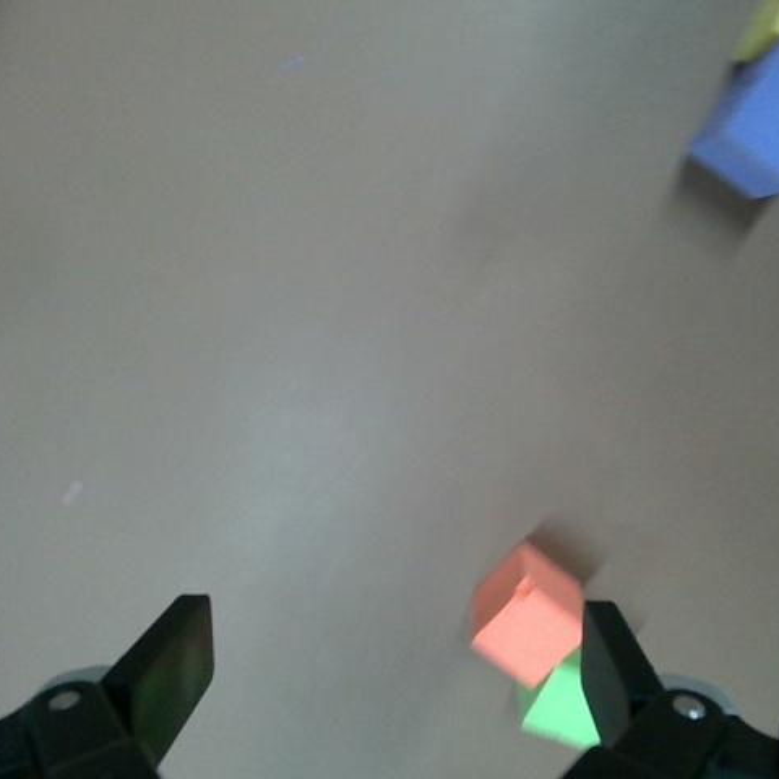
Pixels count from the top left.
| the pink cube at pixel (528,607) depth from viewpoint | 43.2 cm. |
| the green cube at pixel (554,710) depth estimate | 46.1 cm. |
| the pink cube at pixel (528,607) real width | 8.2 cm. |
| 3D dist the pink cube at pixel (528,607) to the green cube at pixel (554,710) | 9.3 cm. |
